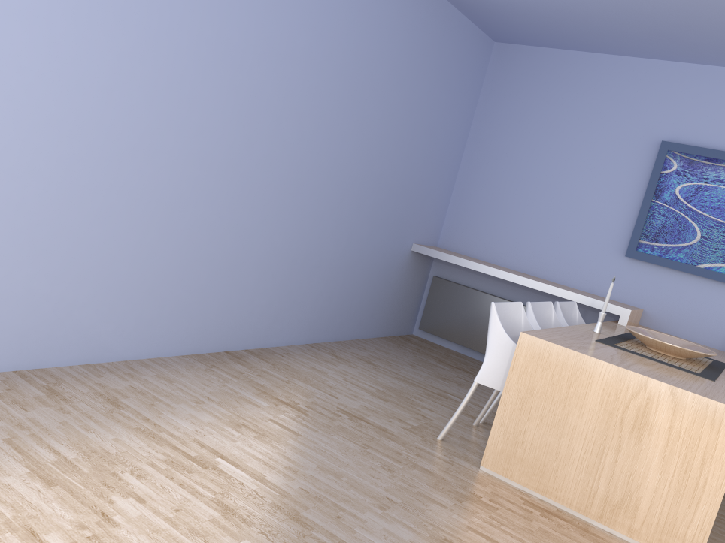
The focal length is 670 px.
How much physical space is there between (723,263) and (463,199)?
2.12 m

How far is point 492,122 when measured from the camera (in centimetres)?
582

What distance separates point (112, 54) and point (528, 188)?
368cm

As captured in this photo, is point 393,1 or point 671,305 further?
point 671,305

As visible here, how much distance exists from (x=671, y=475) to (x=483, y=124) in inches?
147

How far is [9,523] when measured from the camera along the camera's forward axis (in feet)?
6.27

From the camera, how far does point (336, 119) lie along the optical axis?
435 cm

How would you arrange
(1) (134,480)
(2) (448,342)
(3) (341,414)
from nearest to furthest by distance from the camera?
(1) (134,480), (3) (341,414), (2) (448,342)

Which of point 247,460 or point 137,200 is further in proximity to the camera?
point 137,200

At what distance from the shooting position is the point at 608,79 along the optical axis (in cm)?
531

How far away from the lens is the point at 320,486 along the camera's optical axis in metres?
2.66

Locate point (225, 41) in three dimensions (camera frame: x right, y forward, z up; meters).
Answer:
(-0.70, 3.43, 1.18)

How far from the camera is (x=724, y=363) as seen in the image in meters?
4.10

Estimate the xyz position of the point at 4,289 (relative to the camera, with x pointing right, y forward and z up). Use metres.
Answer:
(-1.53, 2.84, -0.08)

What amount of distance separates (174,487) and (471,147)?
433 cm

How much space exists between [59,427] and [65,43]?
1562 mm

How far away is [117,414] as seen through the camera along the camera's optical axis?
2817 millimetres

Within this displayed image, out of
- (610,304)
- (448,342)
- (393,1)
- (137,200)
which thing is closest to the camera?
(137,200)

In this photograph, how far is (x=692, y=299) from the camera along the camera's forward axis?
194 inches

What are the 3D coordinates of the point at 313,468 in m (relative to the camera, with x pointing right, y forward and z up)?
(-0.21, 2.81, -0.83)

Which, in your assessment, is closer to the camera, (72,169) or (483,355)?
(72,169)

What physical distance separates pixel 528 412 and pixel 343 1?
2.65 metres

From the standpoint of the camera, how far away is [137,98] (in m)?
3.10
